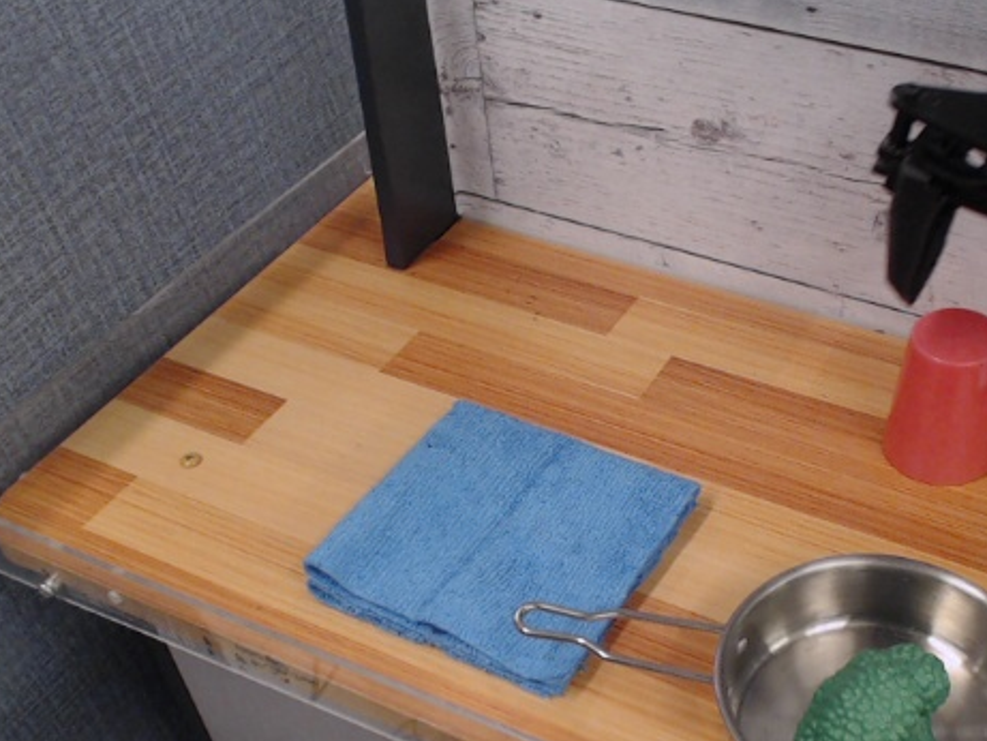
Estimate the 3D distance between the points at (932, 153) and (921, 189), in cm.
1.2
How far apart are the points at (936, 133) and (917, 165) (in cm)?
1.4
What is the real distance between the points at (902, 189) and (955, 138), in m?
0.02
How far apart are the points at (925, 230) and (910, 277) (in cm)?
2.1
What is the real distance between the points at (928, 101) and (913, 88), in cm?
0.7
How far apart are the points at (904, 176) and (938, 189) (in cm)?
1.2
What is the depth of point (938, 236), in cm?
43.8
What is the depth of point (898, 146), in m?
0.41
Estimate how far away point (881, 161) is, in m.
0.42
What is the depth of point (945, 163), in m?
0.41
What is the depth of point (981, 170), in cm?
40.8
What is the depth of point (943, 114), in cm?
39.4
